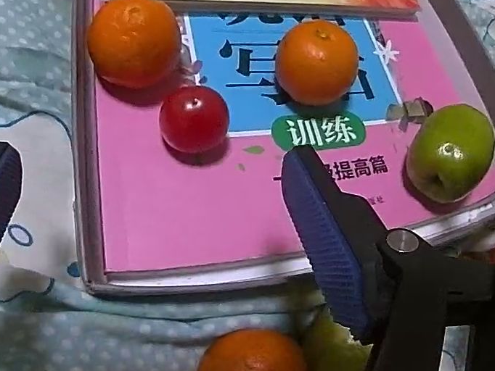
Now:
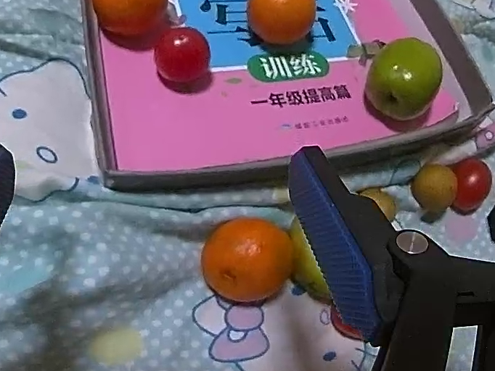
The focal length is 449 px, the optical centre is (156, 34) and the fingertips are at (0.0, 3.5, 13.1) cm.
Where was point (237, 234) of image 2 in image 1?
[243, 352]
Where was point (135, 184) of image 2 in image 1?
[124, 292]
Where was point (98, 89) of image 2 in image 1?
[87, 157]
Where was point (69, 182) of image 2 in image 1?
[42, 283]
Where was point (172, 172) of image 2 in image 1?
[171, 271]
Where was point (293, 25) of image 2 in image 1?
[330, 85]
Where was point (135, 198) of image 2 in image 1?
[123, 307]
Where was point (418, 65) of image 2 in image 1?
[470, 142]
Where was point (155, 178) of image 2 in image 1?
[149, 283]
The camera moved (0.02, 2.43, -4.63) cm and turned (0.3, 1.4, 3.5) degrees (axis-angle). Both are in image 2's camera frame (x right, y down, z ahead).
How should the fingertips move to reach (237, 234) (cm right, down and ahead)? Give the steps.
Same point in image 1: (243, 352)
Lens distortion: too large to triangulate
Depth: about 16.4 cm
Right of the camera: about 3.2 cm
Down from the camera: about 8.0 cm
Offset = (right, down, depth) - fingertips = (3.2, 8.0, 16.4) - (0.0, 3.5, 13.1) = (3.2, 4.5, 3.3) cm
If I closed now, would that point be between the fingertips? no
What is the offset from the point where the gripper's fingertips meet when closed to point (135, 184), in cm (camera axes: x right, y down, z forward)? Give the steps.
Same point in image 1: (124, 292)
Lens distortion: too large to triangulate
Depth: about 16.9 cm
Right of the camera: about -0.8 cm
Down from the camera: about 5.9 cm
Offset = (right, down, depth) - fingertips = (-0.8, 5.9, 16.9) - (0.0, 3.5, 13.1) = (-0.8, 2.4, 3.8) cm
If I closed now, would that point be between the fingertips? no
